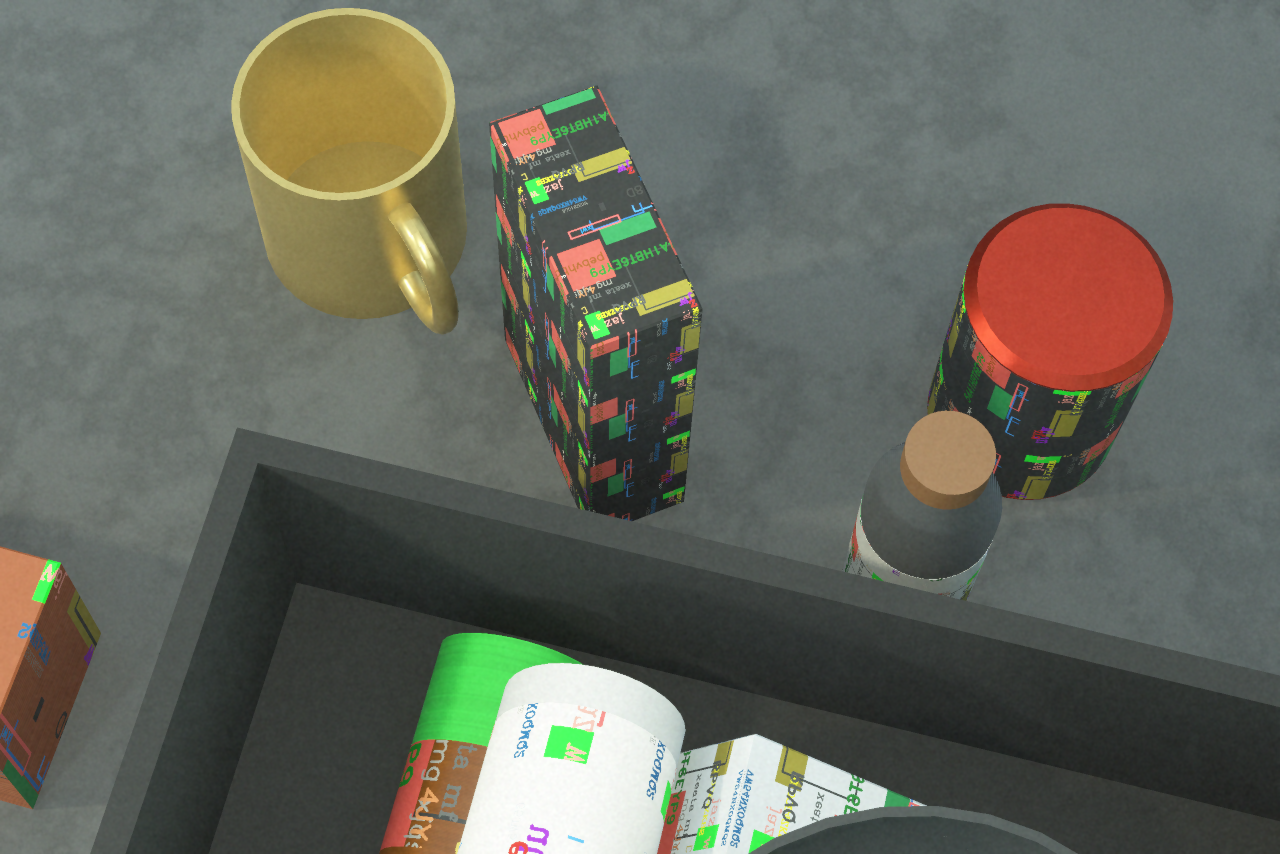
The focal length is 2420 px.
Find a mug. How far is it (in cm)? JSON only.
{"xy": [355, 135], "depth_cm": 98.7}
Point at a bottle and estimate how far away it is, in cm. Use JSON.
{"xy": [930, 508], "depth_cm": 80.5}
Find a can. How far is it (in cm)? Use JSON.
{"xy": [1053, 342], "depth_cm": 84.3}
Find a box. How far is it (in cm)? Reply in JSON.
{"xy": [595, 306], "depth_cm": 78.0}
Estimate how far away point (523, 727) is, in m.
0.782
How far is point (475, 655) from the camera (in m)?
0.847
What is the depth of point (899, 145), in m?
1.001
